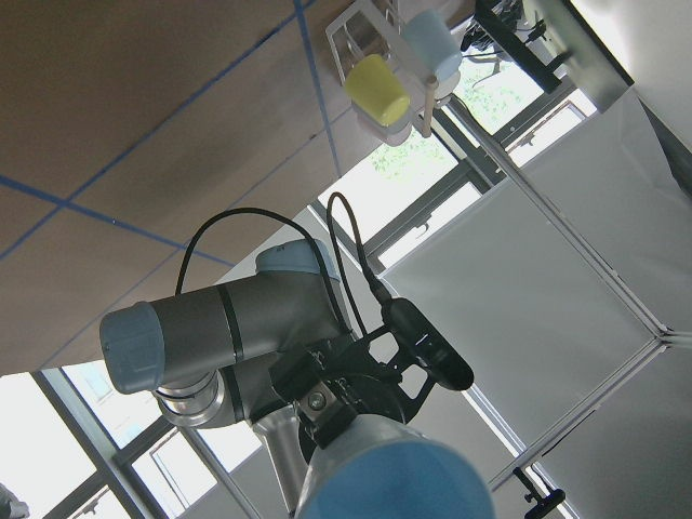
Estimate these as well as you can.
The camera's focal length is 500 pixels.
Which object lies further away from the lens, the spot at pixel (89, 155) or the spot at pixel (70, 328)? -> the spot at pixel (70, 328)
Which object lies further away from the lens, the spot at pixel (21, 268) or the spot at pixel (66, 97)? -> the spot at pixel (21, 268)
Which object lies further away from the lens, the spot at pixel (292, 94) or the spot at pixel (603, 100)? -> the spot at pixel (603, 100)
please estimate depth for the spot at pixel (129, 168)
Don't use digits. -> sixty-nine centimetres
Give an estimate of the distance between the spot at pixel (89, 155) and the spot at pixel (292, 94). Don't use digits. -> thirty-five centimetres
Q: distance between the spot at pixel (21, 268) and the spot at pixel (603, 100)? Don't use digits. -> one hundred nineteen centimetres
